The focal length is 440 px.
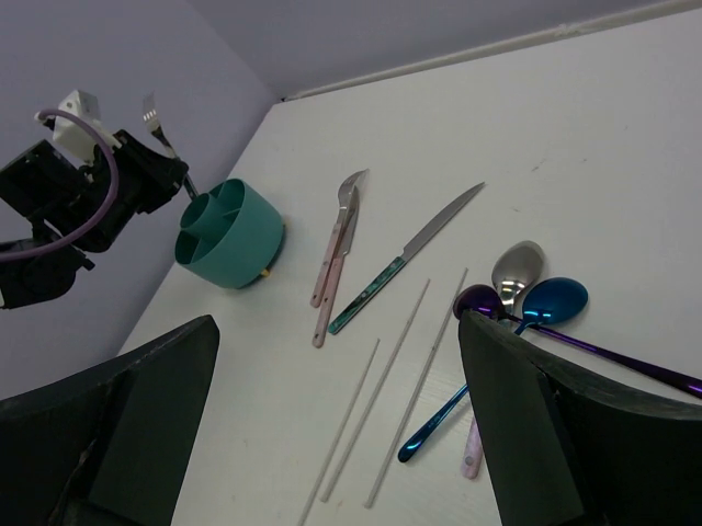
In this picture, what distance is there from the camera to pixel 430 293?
43.0cm

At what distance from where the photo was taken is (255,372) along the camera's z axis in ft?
1.73

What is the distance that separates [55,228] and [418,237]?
15.69 inches

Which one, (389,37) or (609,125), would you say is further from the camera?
(389,37)

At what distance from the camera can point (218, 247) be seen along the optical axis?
0.56m

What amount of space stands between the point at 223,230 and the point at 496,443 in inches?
23.02

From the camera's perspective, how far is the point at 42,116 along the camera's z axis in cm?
46.0

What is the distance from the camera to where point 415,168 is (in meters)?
0.54

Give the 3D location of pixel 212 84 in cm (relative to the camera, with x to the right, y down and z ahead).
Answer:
(-27.8, -35.8, 85.1)

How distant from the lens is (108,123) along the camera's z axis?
73.9 cm

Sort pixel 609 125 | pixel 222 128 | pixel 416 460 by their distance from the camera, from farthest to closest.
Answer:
pixel 222 128 → pixel 609 125 → pixel 416 460

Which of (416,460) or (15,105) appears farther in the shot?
(15,105)

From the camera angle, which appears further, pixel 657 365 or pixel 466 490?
pixel 466 490

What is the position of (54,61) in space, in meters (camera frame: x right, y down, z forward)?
(-0.472, -0.323, 0.676)

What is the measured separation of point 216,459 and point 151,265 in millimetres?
466

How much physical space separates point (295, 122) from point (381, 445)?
2.105ft

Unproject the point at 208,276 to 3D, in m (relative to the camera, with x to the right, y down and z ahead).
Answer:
(-0.200, 0.015, 0.600)

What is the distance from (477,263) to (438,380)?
4.65 inches

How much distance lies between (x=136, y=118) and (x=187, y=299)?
1.116 ft

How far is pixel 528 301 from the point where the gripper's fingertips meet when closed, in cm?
24.0

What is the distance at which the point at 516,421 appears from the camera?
0.325ft

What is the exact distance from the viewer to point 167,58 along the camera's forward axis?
0.79 metres

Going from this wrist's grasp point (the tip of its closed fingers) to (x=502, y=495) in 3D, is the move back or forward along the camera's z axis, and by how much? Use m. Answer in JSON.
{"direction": "back", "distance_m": 0.040}

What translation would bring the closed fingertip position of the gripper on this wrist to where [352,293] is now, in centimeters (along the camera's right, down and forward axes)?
(0.5, 1.2, 34.6)

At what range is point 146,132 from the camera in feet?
2.56

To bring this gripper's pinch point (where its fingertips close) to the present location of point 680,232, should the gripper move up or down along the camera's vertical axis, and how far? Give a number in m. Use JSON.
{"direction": "up", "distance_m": 0.044}

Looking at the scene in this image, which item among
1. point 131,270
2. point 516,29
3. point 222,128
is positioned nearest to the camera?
point 516,29
